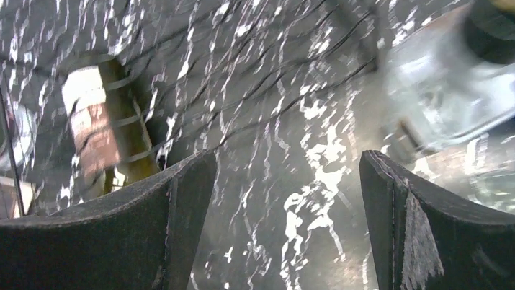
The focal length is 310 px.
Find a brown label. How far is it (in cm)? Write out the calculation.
Position in the image: (93, 131)
Edge pixels: (85, 106), (102, 170)
Apparent size = √((102 - 85)² + (170 - 106)²) = 66 px
True size ≈ 7.6 cm
Distance = focal length × true size / apparent size = 310 × 7.6 / 66 = 35.7 cm
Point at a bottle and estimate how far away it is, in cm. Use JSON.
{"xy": [118, 163], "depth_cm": 34.2}
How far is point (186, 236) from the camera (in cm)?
11.2
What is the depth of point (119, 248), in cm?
7.0
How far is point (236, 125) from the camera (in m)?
0.398
